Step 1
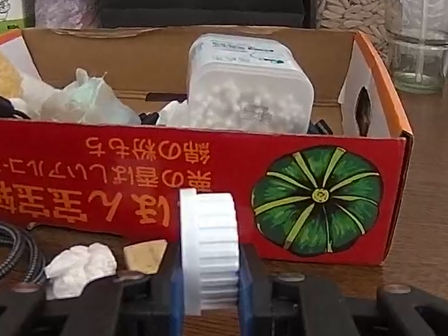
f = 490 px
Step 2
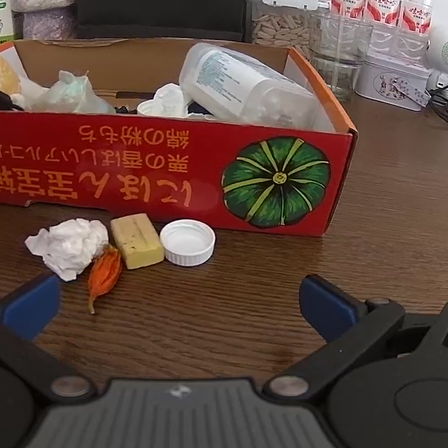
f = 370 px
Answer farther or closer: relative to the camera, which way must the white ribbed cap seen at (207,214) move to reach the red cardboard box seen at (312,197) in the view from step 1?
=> farther
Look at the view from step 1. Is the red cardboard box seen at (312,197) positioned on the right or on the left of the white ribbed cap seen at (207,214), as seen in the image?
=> right
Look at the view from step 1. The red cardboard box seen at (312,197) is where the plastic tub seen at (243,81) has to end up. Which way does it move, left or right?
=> right
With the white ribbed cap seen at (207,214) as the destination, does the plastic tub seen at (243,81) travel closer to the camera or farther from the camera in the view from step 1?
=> closer
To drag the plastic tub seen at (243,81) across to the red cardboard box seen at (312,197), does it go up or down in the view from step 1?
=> down
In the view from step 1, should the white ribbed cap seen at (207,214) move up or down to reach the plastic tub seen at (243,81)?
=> up
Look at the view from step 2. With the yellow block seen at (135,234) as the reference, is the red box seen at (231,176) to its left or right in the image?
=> right
